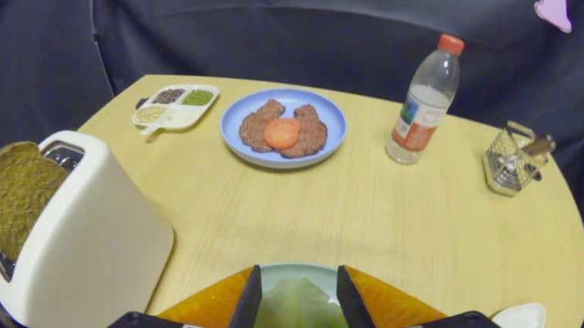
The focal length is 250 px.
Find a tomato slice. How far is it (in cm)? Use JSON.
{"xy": [281, 132], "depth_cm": 38.6}
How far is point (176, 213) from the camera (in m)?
0.29
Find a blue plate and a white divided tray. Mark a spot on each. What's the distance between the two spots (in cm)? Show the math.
Blue plate: pixel (291, 96), depth ~ 48.0 cm
White divided tray: pixel (177, 117), depth ~ 42.1 cm
Gap in the image plane ~ 21.9 cm
Depth gap = 48.0 - 42.1 = 5.9 cm
Distance = sqrt(gap in the image plane**2 + depth gap**2) = sqrt(21.9**2 + 5.9**2) = 22.7 cm
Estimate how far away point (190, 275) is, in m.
0.23
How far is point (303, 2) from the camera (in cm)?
48.8
